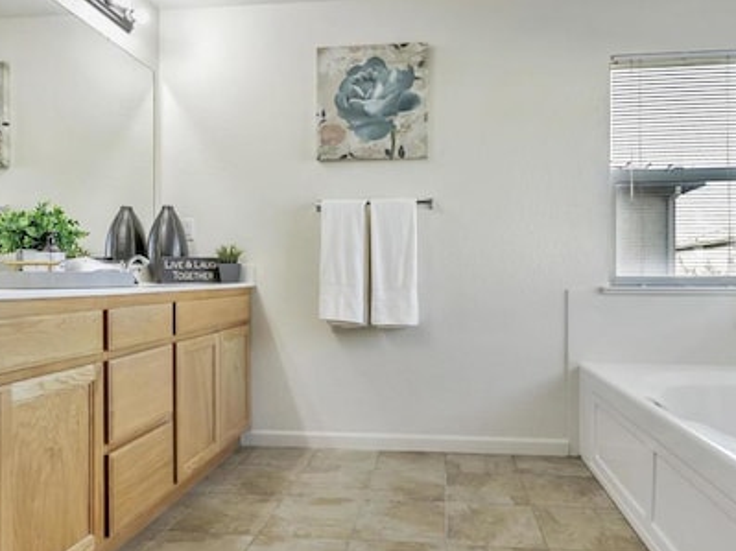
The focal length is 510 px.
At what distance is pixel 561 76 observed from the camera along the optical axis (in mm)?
2381

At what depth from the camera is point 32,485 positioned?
121 centimetres

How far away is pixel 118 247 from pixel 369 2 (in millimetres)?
1666

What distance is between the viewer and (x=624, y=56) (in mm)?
2339

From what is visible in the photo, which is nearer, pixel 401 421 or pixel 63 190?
pixel 63 190

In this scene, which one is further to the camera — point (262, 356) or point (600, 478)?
point (262, 356)

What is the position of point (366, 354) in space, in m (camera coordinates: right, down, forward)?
(0.00, 0.39, 2.51)

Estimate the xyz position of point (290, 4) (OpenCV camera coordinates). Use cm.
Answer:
(-38, -135, 255)

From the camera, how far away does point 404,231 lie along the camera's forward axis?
93.7 inches

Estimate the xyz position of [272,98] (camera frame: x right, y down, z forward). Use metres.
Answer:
(-0.47, -0.89, 2.57)

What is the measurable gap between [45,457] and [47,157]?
1.26 m

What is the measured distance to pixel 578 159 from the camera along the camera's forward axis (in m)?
2.37

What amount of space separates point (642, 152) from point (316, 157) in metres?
1.56

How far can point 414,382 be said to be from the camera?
97.5 inches

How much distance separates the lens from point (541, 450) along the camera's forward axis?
2394 mm

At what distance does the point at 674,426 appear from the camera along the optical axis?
1.45 meters

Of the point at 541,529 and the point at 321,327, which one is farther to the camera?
the point at 321,327

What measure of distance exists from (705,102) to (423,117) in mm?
1315

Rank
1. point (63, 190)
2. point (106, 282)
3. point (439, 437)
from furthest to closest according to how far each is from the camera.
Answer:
point (439, 437)
point (63, 190)
point (106, 282)

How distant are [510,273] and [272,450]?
4.73 ft

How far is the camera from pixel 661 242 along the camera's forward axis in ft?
7.72

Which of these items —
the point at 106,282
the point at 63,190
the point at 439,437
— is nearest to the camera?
the point at 106,282

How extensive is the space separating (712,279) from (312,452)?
6.73ft
